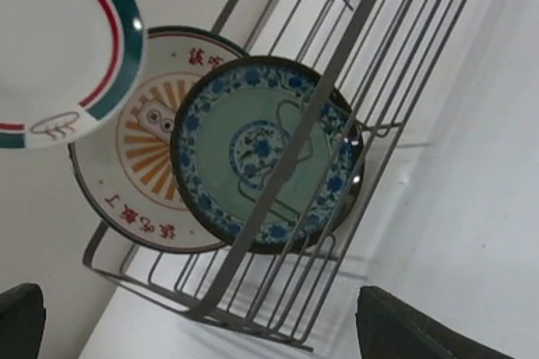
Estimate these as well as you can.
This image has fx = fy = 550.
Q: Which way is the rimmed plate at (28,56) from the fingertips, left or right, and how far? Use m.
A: 0.132 m to the left
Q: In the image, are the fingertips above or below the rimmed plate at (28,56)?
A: Below
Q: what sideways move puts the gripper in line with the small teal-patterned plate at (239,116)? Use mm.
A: 20 mm to the right
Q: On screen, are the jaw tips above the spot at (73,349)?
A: Yes
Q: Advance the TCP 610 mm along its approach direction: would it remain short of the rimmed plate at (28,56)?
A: No
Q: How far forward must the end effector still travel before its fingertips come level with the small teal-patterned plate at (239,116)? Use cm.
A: 25.2 cm
